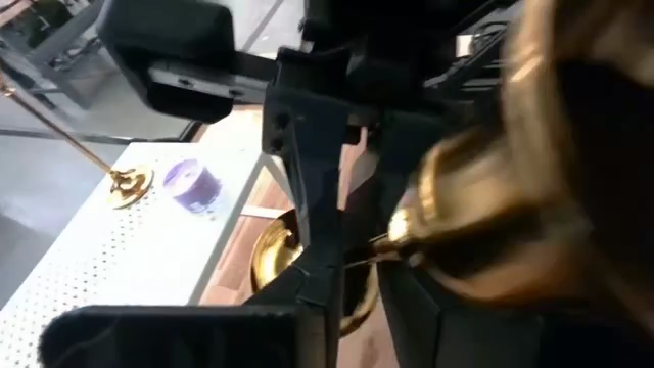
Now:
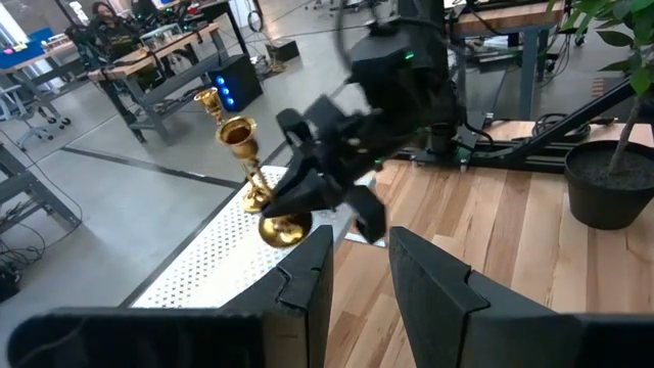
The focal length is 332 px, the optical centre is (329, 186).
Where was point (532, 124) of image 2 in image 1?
[469, 38]
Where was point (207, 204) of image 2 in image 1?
hidden
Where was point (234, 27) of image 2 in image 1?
out of view
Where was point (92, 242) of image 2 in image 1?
[15, 233]
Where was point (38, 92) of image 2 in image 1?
out of view
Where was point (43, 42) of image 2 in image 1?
out of view
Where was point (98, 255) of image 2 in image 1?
[25, 246]
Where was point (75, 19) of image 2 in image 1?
out of view
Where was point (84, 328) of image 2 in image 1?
on the gripper
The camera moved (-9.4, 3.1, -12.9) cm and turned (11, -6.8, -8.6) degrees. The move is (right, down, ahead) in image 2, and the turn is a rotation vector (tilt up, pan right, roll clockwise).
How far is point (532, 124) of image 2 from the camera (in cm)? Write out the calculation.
In image 1: (469, 38)
Lens distortion: small
Without the rotation = (469, 38) rotated by (-11, 6.8, 8.6) degrees = (524, 127)
Shift in x = 524 - 532 = -8 px, too small to triangulate
Depth ≈ 75.6 cm
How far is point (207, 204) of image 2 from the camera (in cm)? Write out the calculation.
In image 1: hidden, so can't triangulate
Depth ≈ 253.1 cm
